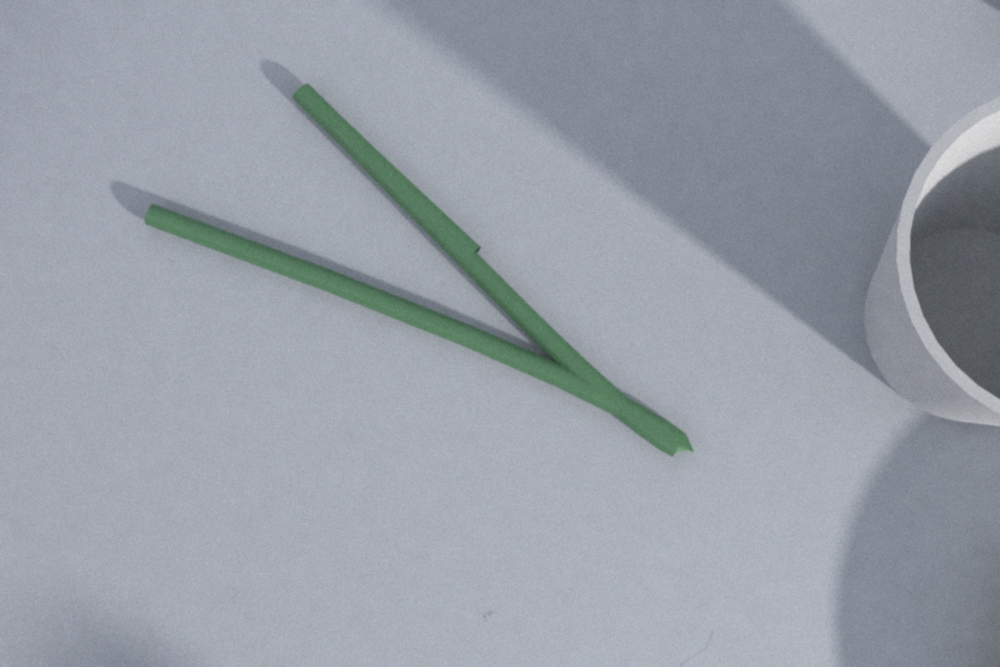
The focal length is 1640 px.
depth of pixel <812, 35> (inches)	18.8
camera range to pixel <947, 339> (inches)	18.1
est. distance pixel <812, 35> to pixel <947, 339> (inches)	3.8
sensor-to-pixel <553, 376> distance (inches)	18.0
